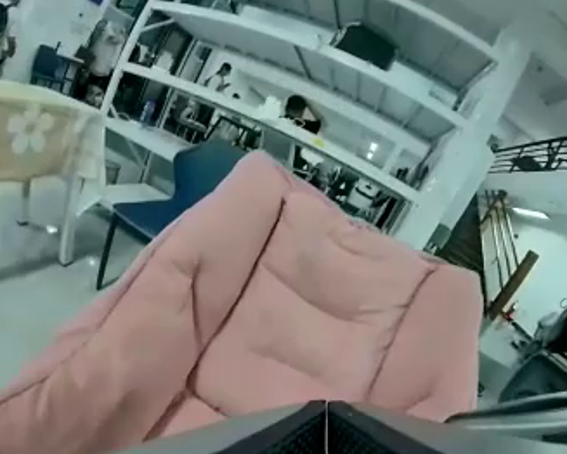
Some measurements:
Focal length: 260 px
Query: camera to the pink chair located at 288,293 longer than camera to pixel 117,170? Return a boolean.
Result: false
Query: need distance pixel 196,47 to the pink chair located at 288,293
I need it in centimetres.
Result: roughly 219 centimetres
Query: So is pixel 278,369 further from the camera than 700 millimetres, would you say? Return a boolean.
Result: false
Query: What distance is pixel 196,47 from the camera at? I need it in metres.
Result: roughly 1.90 metres
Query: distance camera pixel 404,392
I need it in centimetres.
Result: roughly 39 centimetres
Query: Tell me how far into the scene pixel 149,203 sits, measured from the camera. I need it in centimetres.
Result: roughly 123 centimetres
